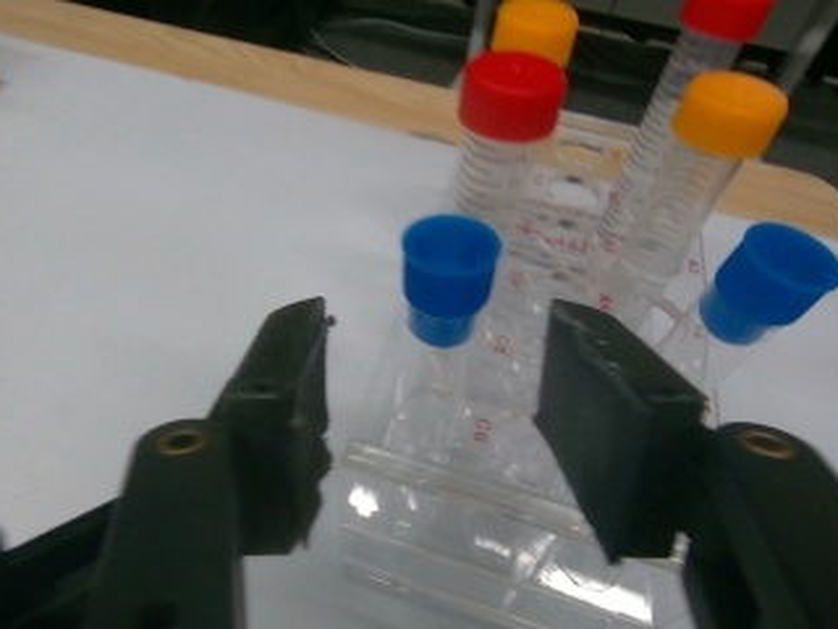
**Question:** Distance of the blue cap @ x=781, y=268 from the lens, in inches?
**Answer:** 3.8 in

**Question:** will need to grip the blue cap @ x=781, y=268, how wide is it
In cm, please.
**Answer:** 1.5 cm

